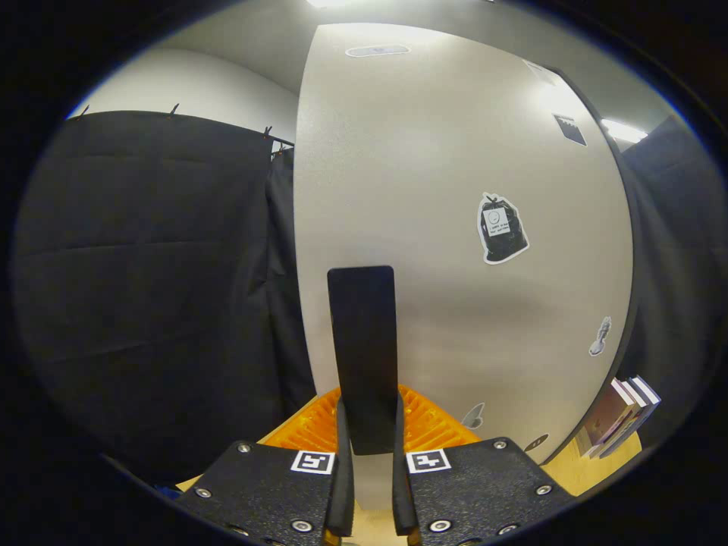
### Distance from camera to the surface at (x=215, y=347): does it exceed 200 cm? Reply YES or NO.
NO

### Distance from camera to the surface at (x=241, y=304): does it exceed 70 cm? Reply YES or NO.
YES

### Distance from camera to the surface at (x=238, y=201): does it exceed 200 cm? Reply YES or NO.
NO

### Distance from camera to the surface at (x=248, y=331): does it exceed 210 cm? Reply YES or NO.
NO

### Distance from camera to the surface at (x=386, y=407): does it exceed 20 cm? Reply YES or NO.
NO

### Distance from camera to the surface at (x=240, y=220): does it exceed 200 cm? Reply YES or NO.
NO

